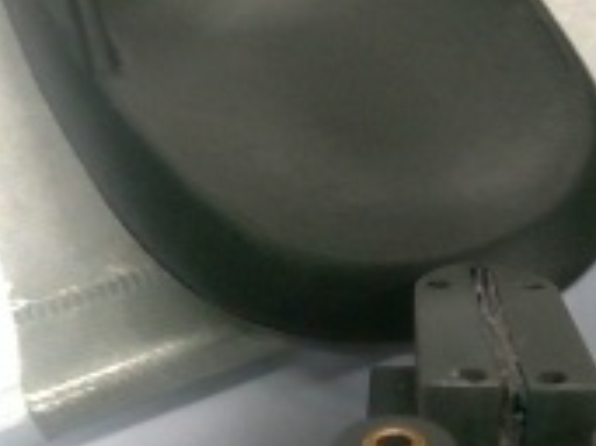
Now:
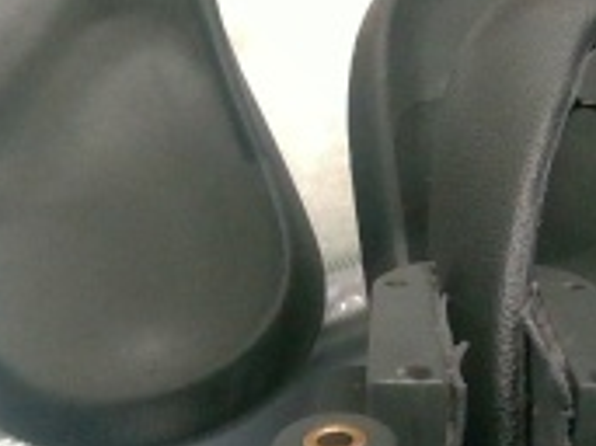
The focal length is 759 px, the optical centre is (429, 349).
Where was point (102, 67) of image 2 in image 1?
out of view
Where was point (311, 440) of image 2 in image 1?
on the gripper
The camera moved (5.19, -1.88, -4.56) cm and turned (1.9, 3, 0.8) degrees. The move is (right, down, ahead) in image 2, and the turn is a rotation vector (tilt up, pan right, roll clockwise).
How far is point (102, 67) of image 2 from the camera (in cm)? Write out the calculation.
In image 1: out of view, so can't triangulate
Depth by eye ≈ 22.0 cm
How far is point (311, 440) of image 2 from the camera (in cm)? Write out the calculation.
In image 1: it moves with the camera, so can't triangulate
Depth by eye ≈ 7.7 cm
